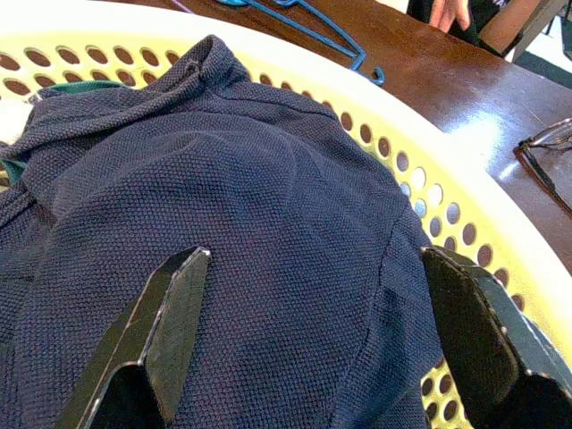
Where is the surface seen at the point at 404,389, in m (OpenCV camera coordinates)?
(0.039, 0.056, 0.118)

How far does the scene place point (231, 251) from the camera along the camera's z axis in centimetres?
11.4

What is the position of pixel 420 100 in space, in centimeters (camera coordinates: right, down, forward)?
(14.3, -12.1, 38.3)

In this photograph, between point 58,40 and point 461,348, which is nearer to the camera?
point 461,348

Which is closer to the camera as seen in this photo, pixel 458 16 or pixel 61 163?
pixel 61 163

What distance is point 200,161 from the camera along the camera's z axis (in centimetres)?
11.5

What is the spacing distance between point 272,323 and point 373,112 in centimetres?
12.1

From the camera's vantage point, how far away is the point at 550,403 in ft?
0.198

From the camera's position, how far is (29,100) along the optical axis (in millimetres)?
161

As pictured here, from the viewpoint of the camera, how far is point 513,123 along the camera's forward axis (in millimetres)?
401

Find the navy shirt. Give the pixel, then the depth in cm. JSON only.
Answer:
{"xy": [259, 268], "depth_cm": 11.4}

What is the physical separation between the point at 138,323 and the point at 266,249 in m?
0.052

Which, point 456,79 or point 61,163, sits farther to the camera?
point 456,79

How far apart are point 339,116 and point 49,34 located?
0.450 feet

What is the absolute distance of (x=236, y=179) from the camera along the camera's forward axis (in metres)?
0.120

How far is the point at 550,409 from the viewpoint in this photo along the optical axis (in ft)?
0.198

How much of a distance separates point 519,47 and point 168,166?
984mm

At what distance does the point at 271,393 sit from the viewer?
0.098m
